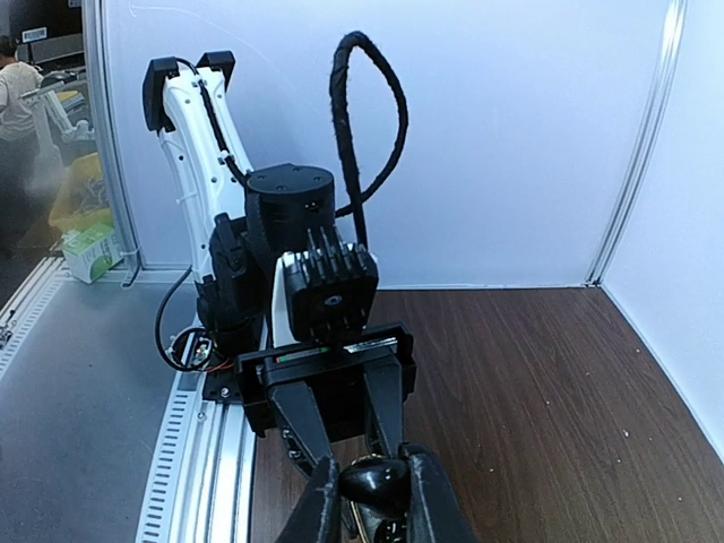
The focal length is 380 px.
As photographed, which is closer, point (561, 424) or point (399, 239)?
point (561, 424)

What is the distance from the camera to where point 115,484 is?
13.36 inches

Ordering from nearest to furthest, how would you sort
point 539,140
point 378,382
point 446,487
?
point 446,487, point 378,382, point 539,140

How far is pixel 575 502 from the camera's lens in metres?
0.37

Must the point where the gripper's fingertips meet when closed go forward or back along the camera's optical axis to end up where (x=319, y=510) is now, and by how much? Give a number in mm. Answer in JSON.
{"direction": "back", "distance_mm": 26}

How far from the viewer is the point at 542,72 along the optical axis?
55.2cm

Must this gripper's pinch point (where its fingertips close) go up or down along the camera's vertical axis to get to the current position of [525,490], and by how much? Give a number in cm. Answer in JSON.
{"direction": "down", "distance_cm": 21.7}

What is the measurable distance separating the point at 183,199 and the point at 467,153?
0.46m

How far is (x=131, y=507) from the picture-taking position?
0.32 meters

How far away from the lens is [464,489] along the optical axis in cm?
39.4

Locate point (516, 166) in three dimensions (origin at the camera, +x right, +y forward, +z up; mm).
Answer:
(274, 654, 188)

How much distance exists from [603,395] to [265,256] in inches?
22.12

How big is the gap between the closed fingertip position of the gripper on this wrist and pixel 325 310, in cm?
7.5

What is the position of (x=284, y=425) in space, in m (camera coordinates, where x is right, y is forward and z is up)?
(-0.041, 0.175, -0.077)

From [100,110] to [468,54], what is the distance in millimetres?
611

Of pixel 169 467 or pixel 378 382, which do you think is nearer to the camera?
pixel 378 382

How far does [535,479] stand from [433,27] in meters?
0.65

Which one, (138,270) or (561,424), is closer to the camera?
(561,424)

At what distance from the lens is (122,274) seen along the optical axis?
662mm

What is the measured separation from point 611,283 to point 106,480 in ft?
3.29

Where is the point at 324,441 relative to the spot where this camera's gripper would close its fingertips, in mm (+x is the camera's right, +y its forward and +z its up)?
(-21, 69, -24)

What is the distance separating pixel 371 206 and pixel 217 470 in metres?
0.49

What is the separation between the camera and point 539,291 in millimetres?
733

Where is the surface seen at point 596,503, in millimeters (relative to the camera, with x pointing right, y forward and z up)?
(292, 363, -298)

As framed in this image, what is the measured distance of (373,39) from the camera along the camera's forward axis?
1.667 ft

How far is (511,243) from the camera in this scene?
2.460ft

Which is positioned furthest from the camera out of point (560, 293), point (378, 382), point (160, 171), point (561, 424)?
point (560, 293)
